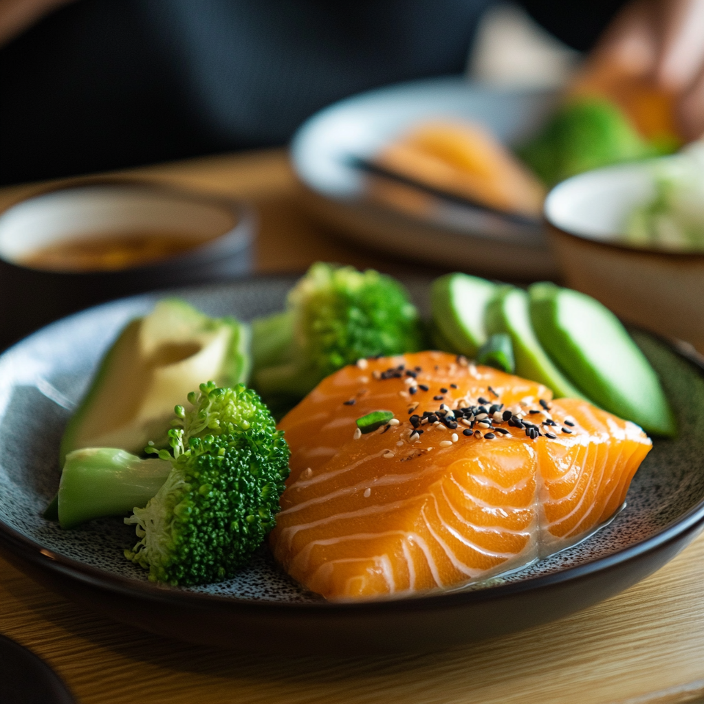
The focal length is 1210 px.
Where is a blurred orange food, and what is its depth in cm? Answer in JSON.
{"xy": [465, 166], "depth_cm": 71.4}
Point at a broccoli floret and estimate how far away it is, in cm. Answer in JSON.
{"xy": [213, 490], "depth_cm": 36.9}
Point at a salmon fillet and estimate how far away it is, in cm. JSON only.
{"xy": [442, 476], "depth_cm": 36.8}
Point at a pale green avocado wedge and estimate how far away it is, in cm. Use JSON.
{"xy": [155, 376], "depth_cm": 43.8}
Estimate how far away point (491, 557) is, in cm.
36.9
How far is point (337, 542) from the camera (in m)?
0.37
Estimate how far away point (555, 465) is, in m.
0.38
